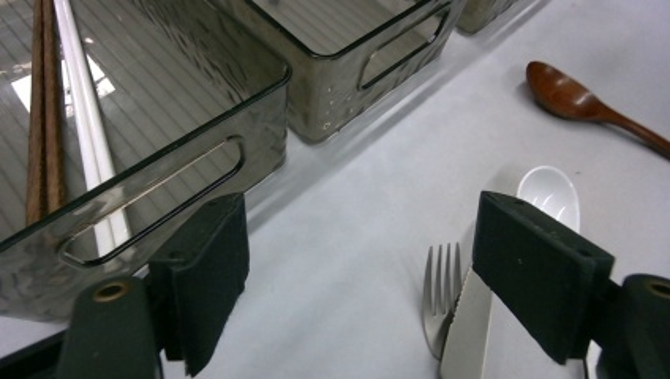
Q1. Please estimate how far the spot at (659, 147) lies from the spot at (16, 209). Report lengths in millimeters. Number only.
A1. 430

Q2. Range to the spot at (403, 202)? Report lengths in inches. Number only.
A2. 8.6

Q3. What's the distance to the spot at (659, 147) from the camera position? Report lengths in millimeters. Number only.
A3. 258

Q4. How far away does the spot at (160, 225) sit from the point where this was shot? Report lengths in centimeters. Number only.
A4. 16.1

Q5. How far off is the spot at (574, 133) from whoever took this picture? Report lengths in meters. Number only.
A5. 0.263

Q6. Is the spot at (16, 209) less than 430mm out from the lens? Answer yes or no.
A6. Yes.

